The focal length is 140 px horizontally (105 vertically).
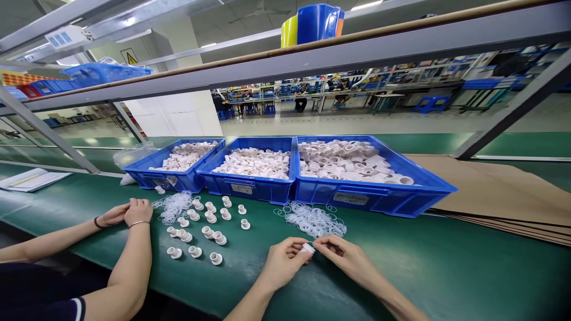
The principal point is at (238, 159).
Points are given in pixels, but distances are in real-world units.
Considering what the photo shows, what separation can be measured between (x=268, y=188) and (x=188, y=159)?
1.761 ft

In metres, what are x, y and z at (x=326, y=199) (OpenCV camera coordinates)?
(0.307, 0.185, 0.487)

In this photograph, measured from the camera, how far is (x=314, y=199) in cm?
49.1

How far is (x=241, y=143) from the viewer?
0.908 meters

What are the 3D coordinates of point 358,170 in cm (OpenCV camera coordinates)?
(47.7, 5.8, 55.2)

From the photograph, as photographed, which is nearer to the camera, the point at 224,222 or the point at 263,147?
the point at 224,222

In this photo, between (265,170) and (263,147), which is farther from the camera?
(263,147)

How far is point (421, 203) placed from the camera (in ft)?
1.276

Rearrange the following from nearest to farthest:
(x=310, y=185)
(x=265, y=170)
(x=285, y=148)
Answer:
1. (x=310, y=185)
2. (x=265, y=170)
3. (x=285, y=148)

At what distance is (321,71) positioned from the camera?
0.558m

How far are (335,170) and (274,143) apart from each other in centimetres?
38.4

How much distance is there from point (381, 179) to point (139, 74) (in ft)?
3.734

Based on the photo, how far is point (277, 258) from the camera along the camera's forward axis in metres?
0.319

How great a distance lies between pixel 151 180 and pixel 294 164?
0.647m

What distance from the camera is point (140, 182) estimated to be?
2.327ft

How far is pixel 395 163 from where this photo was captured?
511 millimetres

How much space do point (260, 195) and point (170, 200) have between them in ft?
1.262

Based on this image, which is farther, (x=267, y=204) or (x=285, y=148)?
(x=285, y=148)

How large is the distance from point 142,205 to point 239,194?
0.370 meters

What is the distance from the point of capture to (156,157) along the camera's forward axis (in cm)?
81.0

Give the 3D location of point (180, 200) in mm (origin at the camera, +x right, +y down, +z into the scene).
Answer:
(-241, 227, 587)

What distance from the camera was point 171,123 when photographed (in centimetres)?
251.4

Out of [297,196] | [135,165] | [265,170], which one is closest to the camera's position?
[297,196]
